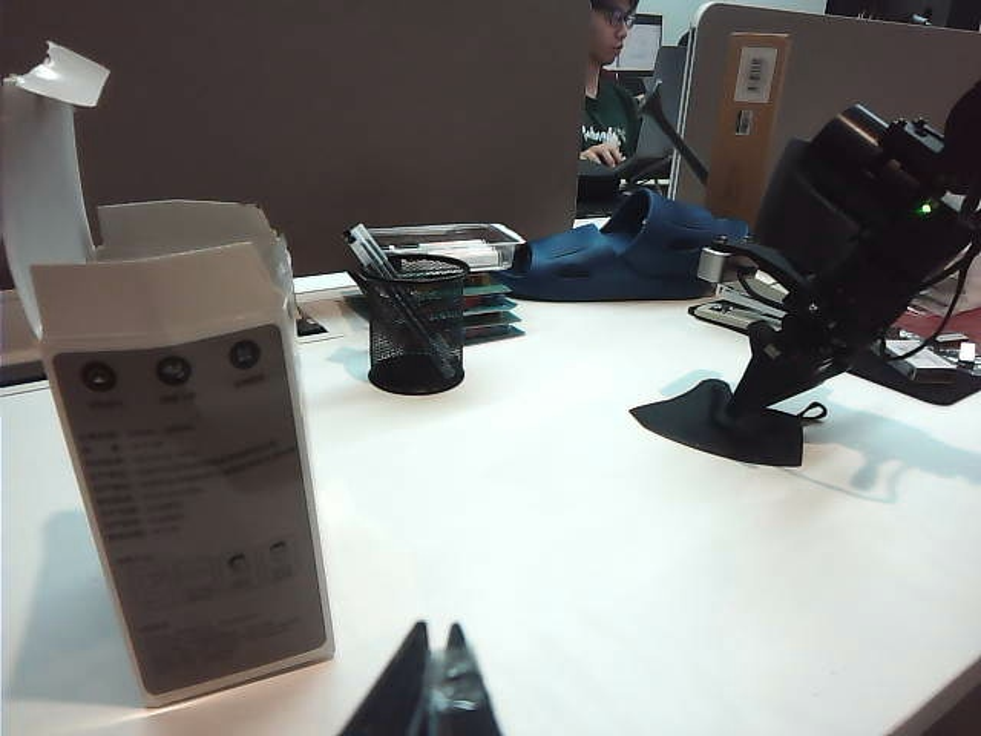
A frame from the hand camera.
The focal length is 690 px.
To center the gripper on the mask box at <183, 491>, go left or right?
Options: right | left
left

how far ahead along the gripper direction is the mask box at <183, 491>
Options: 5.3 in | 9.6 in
5.3 in

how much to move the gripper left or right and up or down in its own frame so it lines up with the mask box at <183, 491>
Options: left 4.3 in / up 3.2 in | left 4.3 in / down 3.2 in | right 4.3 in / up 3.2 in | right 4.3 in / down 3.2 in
left 4.3 in / down 3.2 in

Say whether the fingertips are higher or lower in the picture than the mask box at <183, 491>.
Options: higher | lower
lower

